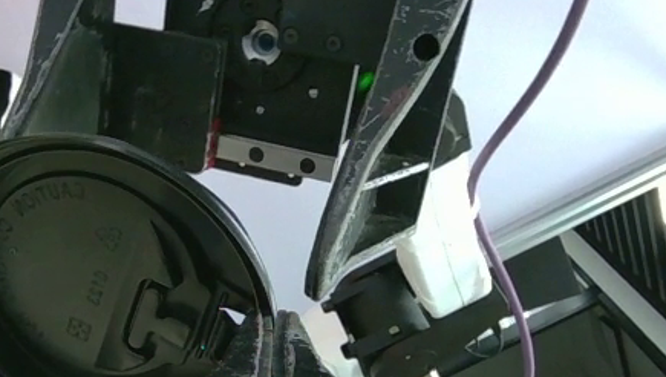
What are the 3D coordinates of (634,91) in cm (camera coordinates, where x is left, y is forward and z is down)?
(-40.7, 94.9, -13.0)

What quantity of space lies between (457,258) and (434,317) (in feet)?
0.25

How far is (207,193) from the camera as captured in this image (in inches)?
5.43

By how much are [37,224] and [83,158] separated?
2.3cm

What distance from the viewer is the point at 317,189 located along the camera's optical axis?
2.835 feet

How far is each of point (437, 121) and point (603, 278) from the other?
537.5 centimetres

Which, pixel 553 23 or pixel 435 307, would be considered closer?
pixel 435 307

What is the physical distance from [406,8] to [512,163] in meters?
0.80

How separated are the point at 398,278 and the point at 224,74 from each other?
0.36m

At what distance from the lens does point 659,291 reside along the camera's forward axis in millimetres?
4776

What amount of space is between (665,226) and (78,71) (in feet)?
15.58

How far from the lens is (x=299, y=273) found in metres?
0.92

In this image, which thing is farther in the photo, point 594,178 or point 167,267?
point 594,178

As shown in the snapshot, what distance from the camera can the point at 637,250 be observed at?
4.86m

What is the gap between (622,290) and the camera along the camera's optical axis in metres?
5.03

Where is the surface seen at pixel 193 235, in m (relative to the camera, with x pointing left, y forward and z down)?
(0.031, 0.144, 0.010)

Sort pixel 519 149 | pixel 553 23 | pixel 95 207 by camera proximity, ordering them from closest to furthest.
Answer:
pixel 95 207 < pixel 553 23 < pixel 519 149

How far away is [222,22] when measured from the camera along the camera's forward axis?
24.8 centimetres

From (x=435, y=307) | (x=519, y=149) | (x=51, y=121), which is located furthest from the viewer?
(x=519, y=149)

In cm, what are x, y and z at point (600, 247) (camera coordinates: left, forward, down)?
(-210.4, 540.3, 47.7)

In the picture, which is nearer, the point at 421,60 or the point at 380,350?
the point at 421,60

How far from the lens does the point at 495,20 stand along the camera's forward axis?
0.82 metres

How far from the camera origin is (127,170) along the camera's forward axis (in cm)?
13.8
